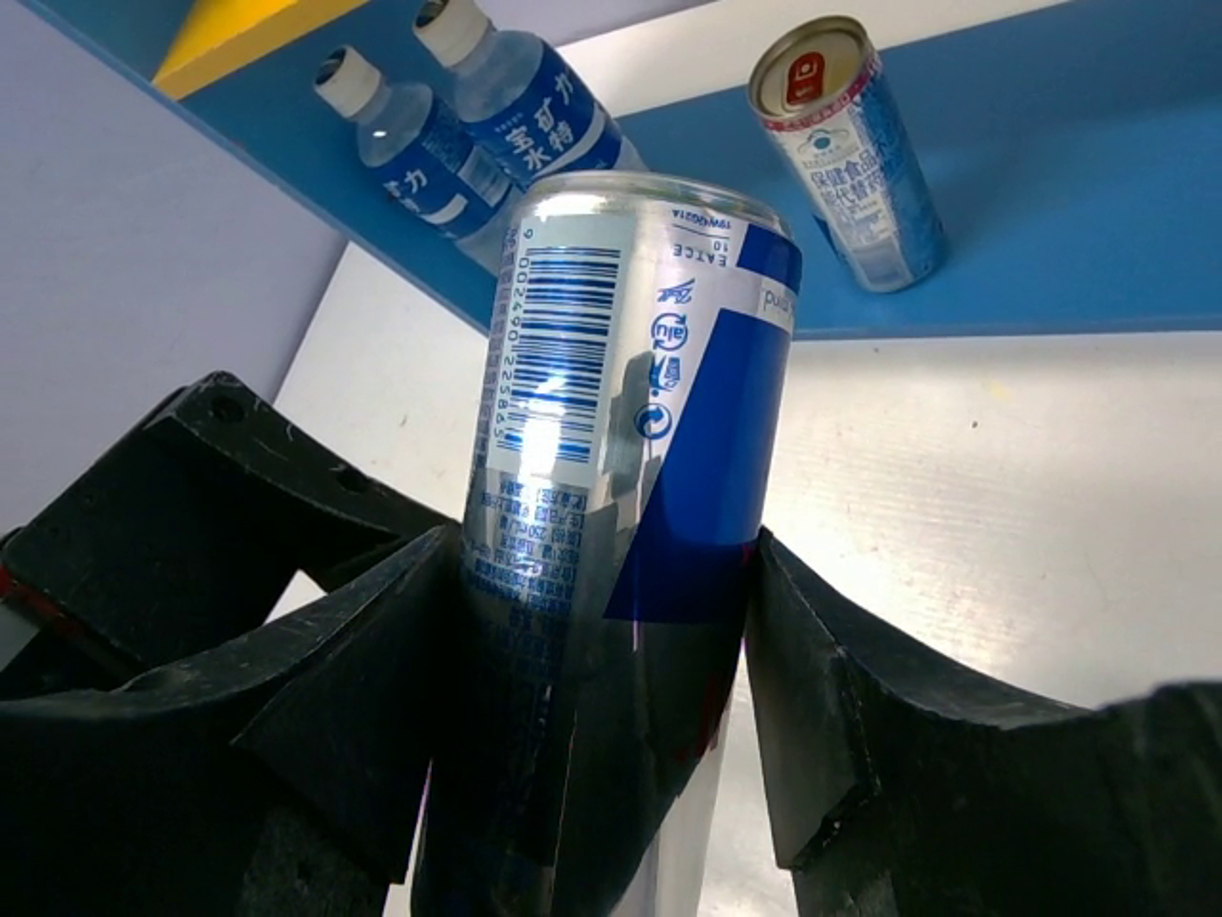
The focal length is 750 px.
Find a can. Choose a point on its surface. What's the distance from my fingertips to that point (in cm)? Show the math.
Where the fingertips would meet: at (599, 548), depth ≈ 14.9 cm
Can: at (821, 96), depth ≈ 29.4 cm
Forward = object depth − fingertip depth = 29.4 − 14.9 = 14.5 cm
Right of the fingertips ≈ 8.2 cm
Down from the fingertips ≈ -15.9 cm
Total distance = √(forward² + right² + down²) = √(14.5² + 8.2² + (-15.9)²) = 23.0 cm
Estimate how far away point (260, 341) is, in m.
0.748
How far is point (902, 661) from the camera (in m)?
0.082
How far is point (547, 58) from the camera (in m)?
0.369
